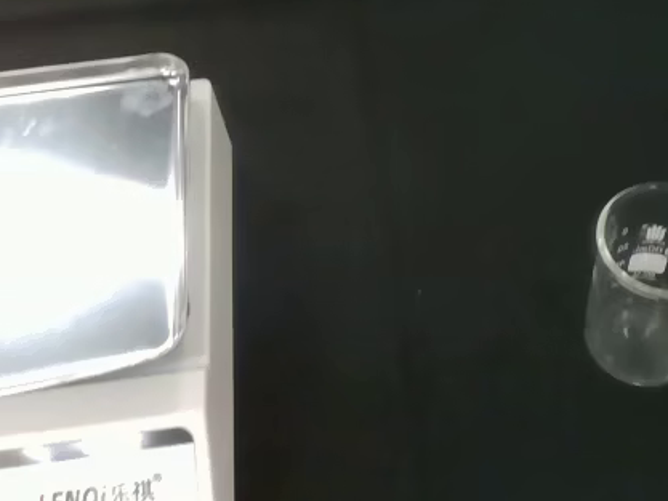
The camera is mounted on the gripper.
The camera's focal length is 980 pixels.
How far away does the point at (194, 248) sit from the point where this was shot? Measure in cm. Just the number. 40
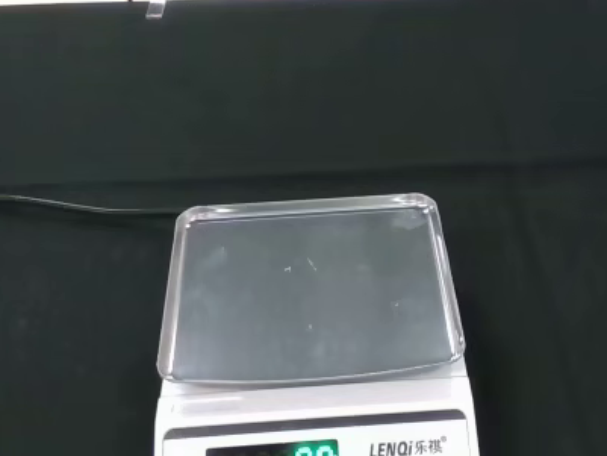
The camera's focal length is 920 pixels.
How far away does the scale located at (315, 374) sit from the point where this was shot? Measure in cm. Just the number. 56
